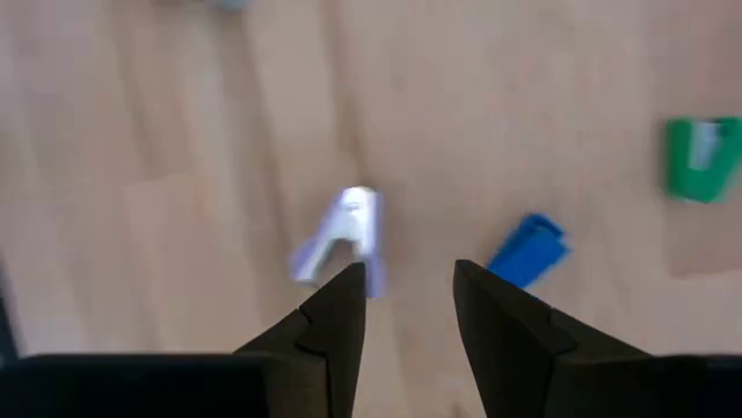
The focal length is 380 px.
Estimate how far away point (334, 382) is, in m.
0.064
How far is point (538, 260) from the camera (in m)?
0.167
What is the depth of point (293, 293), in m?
0.206
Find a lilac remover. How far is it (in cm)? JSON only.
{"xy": [343, 232], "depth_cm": 18.6}
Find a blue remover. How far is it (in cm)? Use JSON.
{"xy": [528, 249], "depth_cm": 16.7}
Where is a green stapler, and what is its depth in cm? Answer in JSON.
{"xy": [699, 157], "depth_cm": 16.6}
